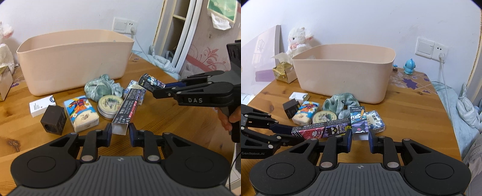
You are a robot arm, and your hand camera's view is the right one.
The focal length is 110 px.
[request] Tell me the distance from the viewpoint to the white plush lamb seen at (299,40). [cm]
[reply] About 41.2 centimetres.
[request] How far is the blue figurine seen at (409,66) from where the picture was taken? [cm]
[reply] That's 43.8 centimetres.
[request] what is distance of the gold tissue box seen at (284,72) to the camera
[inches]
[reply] Estimated at 14.4 inches.
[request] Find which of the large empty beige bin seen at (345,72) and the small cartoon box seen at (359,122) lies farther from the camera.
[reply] The large empty beige bin.
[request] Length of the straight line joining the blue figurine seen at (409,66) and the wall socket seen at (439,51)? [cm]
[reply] Straight line: 19.7 centimetres.
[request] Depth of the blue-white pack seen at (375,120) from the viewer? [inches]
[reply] About 8.9 inches.
